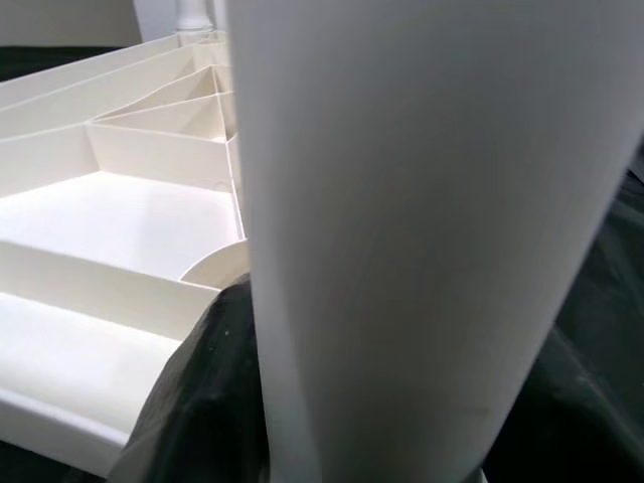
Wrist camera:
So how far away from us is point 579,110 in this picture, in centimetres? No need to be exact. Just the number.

4

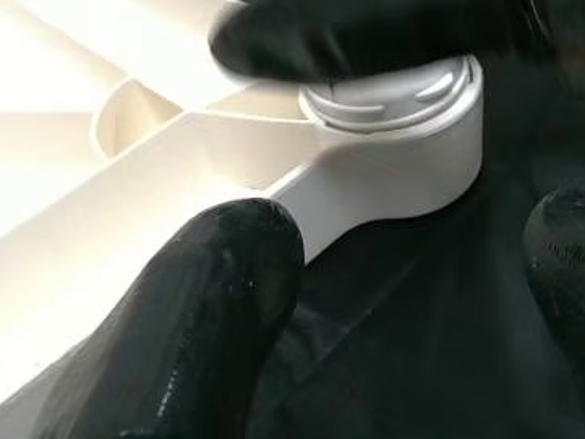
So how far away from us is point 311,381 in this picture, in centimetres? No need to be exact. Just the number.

19

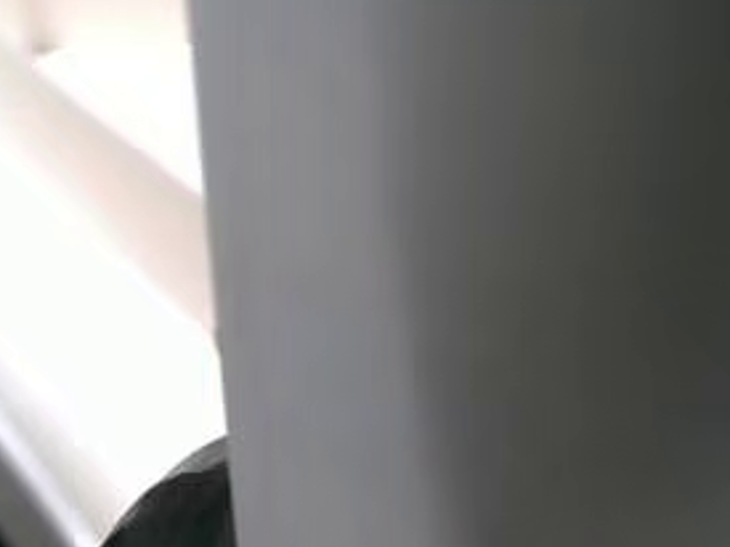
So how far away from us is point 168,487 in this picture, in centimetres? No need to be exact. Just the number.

7

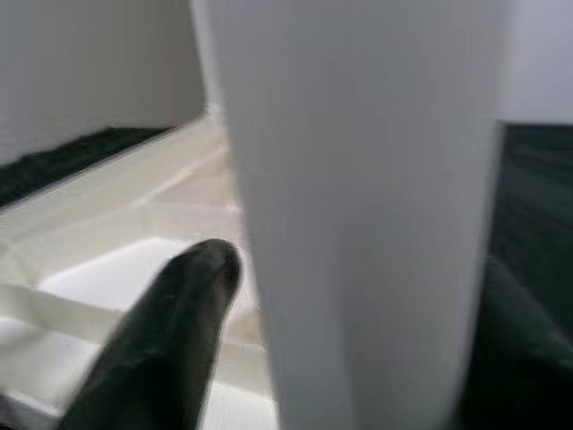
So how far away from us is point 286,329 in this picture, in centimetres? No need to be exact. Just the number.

6

